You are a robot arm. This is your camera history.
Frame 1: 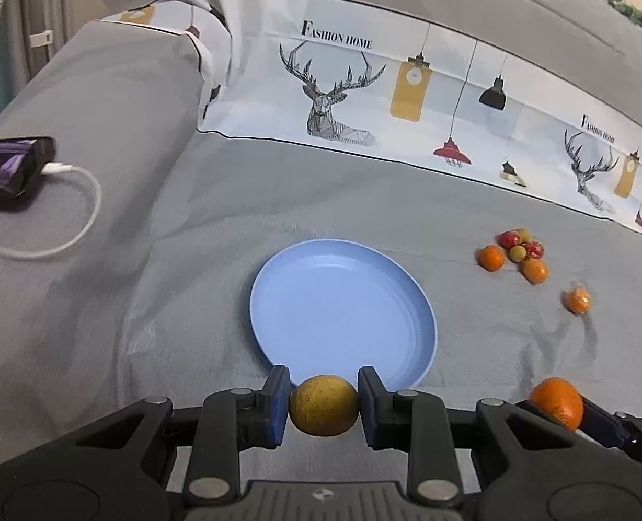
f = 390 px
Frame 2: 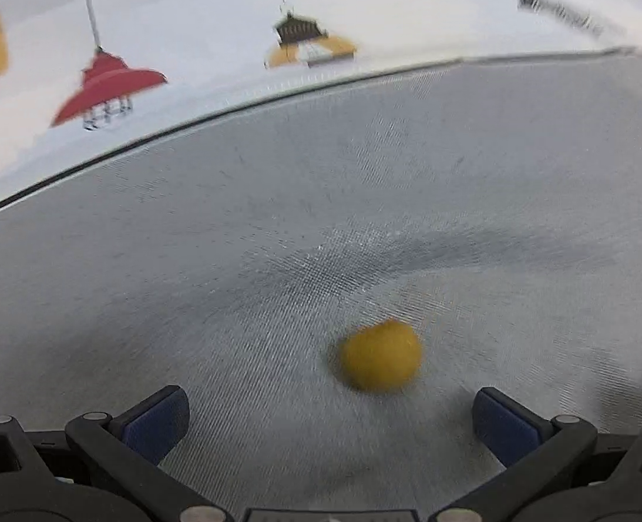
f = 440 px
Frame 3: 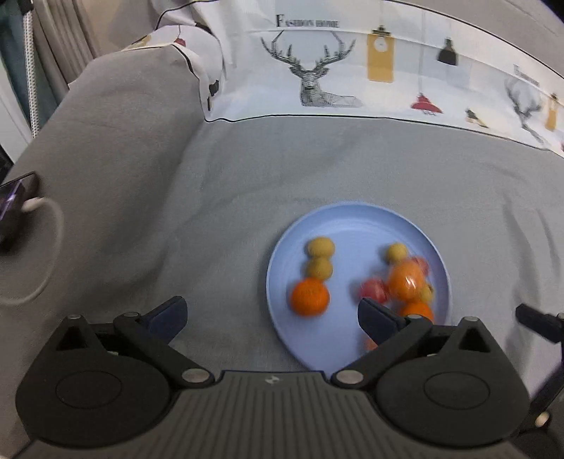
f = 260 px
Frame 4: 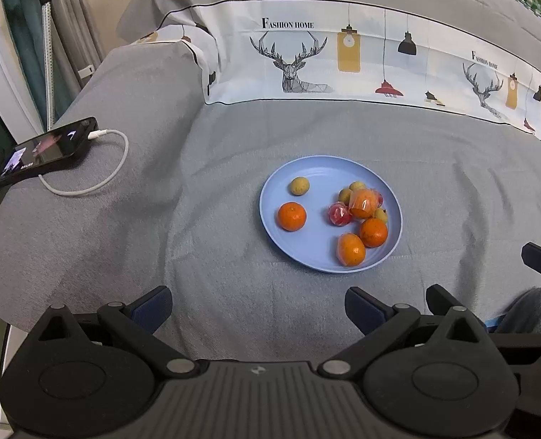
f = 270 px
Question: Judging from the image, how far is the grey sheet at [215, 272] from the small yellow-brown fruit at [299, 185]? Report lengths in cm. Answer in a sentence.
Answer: My estimate is 16.6 centimeters.

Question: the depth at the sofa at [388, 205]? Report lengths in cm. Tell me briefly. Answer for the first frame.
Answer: Somewhere near 55.3 centimeters.

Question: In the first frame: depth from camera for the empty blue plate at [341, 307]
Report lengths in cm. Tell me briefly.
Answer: Around 41.3 centimeters.

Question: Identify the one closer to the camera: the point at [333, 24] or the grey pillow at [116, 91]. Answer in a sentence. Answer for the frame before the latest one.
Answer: It looks like the grey pillow at [116, 91] is nearer.

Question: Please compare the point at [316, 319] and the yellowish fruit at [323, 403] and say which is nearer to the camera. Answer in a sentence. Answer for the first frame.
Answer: That's the yellowish fruit at [323, 403].

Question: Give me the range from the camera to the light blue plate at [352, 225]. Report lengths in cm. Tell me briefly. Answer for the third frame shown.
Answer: Roughly 29.4 centimeters.

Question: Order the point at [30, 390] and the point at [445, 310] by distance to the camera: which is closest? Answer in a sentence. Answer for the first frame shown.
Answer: Pretty sure it's the point at [30, 390].

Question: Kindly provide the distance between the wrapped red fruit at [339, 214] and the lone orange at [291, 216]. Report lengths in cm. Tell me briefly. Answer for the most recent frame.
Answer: Close to 6.3 centimeters.

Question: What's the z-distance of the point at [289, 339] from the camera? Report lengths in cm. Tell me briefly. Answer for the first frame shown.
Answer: 37.5 centimeters.

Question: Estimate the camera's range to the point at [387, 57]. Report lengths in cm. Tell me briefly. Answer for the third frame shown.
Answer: Roughly 42.0 centimeters from the viewpoint.

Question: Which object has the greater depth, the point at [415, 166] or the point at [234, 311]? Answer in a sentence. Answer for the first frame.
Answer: The point at [415, 166] is more distant.

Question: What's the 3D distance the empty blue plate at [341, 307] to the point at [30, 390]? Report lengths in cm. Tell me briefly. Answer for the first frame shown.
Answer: Best guess: 30.9 centimeters.

